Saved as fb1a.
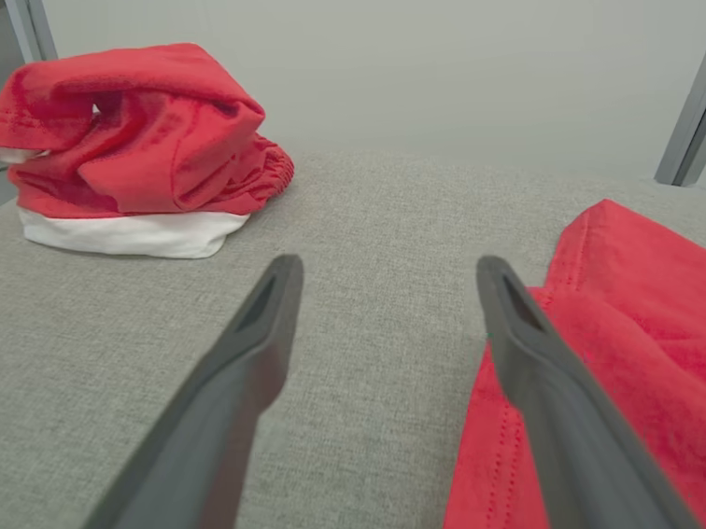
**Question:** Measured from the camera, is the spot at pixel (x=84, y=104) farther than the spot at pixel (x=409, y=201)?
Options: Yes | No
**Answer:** No

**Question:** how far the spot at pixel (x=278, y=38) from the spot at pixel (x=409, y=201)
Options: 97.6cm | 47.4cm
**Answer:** 47.4cm

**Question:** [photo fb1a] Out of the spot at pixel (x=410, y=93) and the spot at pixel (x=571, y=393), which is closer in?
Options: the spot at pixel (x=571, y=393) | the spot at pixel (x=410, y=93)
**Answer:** the spot at pixel (x=571, y=393)

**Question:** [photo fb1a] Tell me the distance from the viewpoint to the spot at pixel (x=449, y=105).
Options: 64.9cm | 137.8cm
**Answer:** 64.9cm

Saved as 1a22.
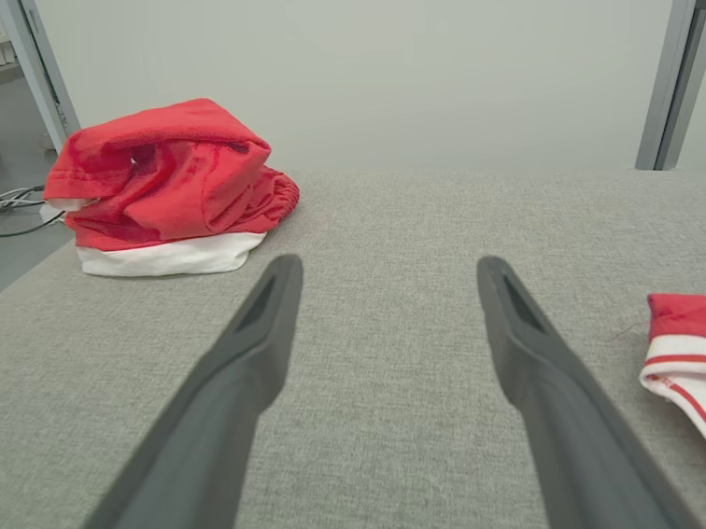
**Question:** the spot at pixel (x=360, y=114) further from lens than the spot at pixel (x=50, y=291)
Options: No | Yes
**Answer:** Yes

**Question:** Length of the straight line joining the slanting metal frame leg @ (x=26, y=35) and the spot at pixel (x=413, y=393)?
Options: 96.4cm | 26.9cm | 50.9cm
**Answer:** 96.4cm

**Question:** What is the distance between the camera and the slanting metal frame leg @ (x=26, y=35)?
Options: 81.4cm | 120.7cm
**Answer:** 81.4cm

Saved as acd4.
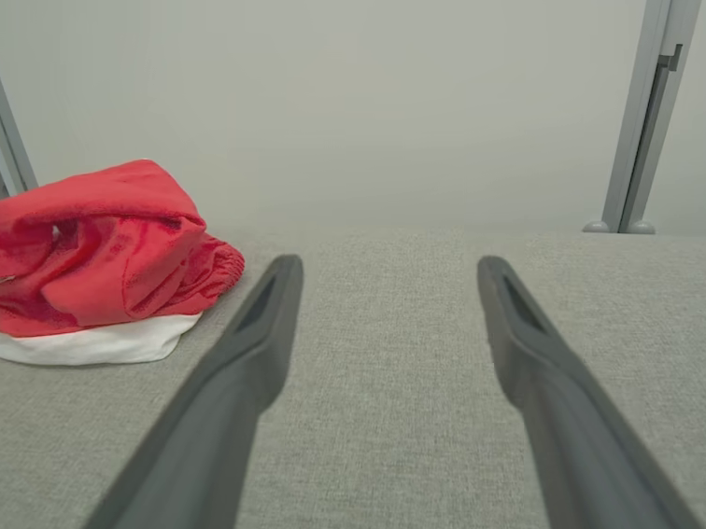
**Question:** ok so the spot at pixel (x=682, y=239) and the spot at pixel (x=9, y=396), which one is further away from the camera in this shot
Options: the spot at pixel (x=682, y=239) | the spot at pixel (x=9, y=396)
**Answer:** the spot at pixel (x=682, y=239)

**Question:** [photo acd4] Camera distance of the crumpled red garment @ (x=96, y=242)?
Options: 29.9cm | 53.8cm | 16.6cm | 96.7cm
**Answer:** 29.9cm

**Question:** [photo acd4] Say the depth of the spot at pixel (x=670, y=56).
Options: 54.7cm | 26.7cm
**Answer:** 54.7cm

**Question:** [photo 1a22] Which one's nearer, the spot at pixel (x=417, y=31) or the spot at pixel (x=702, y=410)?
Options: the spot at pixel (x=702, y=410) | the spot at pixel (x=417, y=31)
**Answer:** the spot at pixel (x=702, y=410)

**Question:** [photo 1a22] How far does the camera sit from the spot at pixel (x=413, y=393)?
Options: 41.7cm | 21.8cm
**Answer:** 21.8cm

